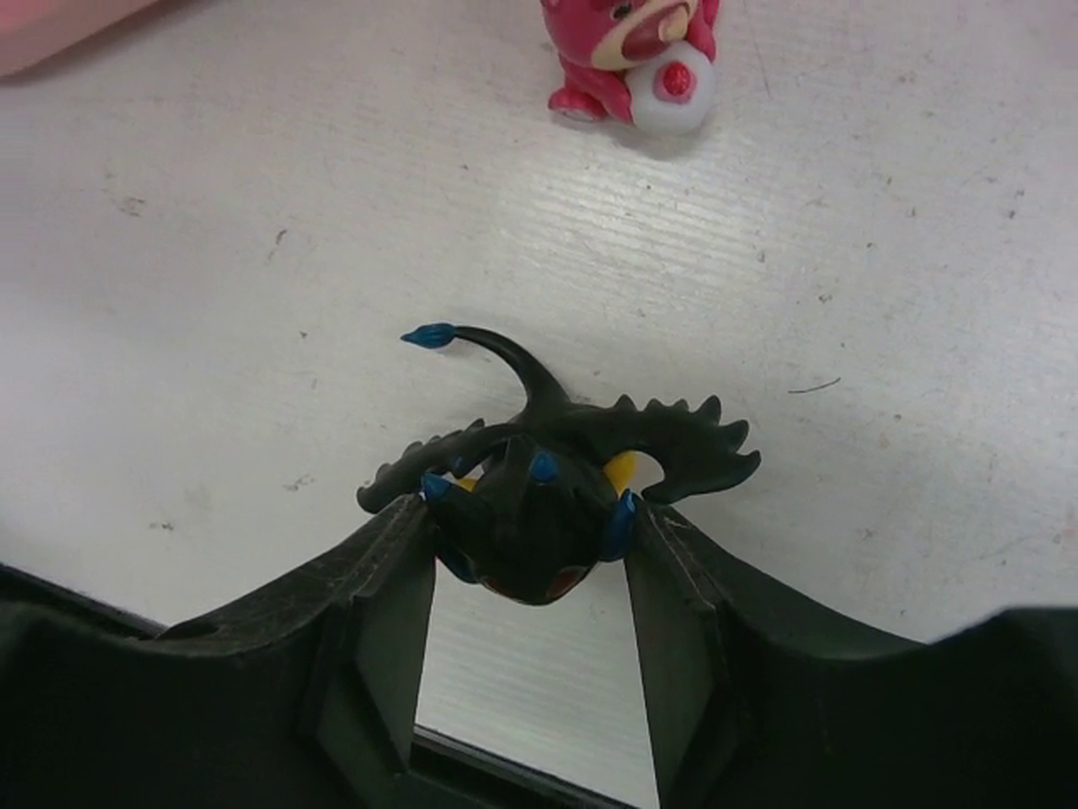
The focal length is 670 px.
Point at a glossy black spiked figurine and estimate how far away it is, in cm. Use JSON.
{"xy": [544, 514], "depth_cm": 13.4}
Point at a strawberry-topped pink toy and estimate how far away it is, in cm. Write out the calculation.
Pixel: (637, 58)
Edges: (563, 66), (713, 66)
Apparent size = 713 - 563 = 150 px
Physical size ≈ 3.6 cm
Depth = focal length × physical size / apparent size = 670 × 3.6 / 150 = 16.1 cm
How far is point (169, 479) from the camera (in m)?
0.22
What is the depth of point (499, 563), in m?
0.14
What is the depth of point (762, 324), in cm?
18.4
